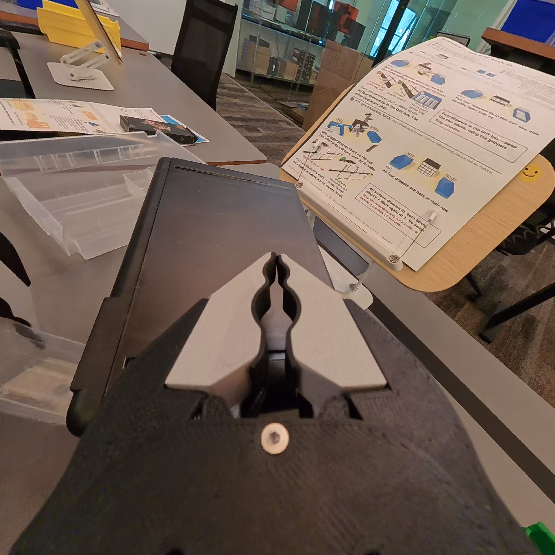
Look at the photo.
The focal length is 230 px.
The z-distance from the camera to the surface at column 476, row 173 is 32.0 centimeters.
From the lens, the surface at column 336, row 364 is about 6.9 centimeters away.
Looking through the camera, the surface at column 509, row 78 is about 35.1 centimeters away.
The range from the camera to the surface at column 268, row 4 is 385.5 centimeters.
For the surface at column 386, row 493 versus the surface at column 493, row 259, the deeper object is the surface at column 493, row 259.
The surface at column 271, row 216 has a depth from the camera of 23.4 centimeters.
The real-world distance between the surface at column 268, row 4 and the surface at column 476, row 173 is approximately 564.2 centimeters.
